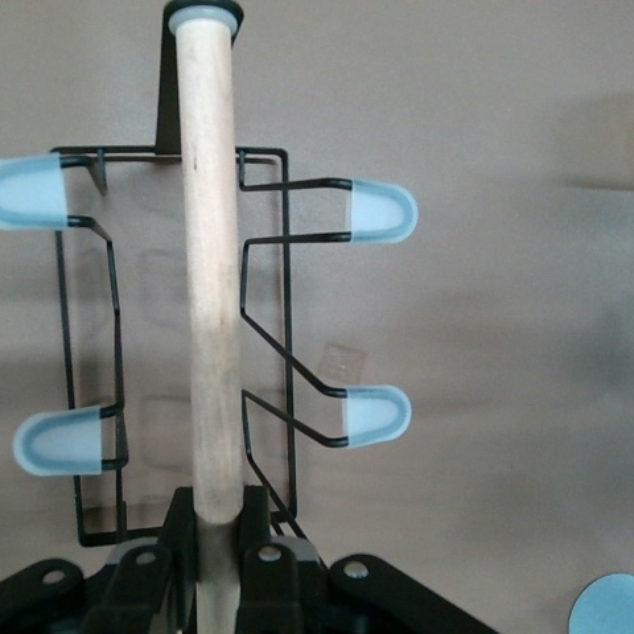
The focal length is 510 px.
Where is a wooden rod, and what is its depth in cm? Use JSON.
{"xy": [204, 38], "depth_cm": 12.3}
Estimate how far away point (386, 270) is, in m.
0.330
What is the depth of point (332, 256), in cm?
32.3
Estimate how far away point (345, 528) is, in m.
0.339
